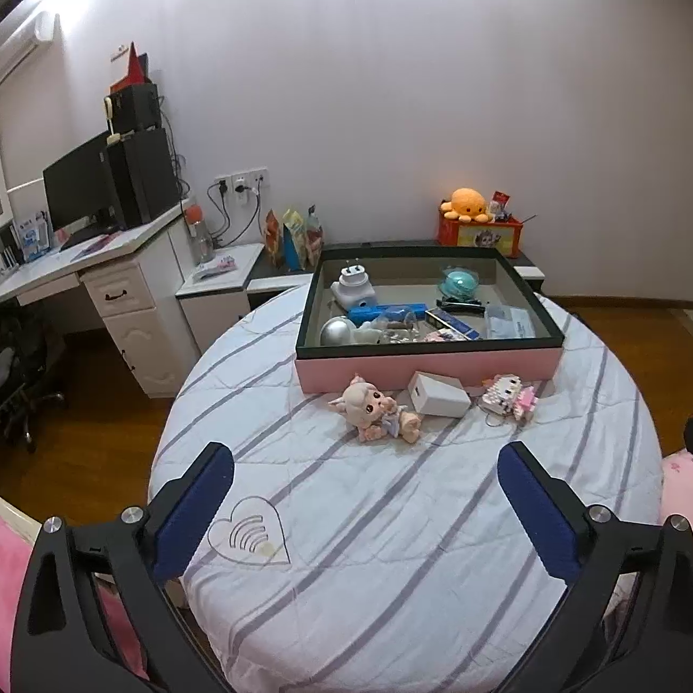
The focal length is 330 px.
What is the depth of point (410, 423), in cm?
27.0
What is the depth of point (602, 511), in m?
0.062
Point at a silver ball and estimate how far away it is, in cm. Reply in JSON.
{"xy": [337, 332], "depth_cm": 34.1}
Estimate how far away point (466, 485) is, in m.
0.246
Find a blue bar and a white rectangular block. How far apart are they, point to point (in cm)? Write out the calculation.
Blue bar: at (387, 312), depth: about 39.3 cm
White rectangular block: at (437, 395), depth: about 28.8 cm
Difference across the image: about 9.4 cm
Depth difference = 39.3 - 28.8 = 10.5 cm
Total distance = sqrt(difference across the image^2 + depth difference^2) = sqrt(9.4^2 + 10.5^2) = 14.1 cm
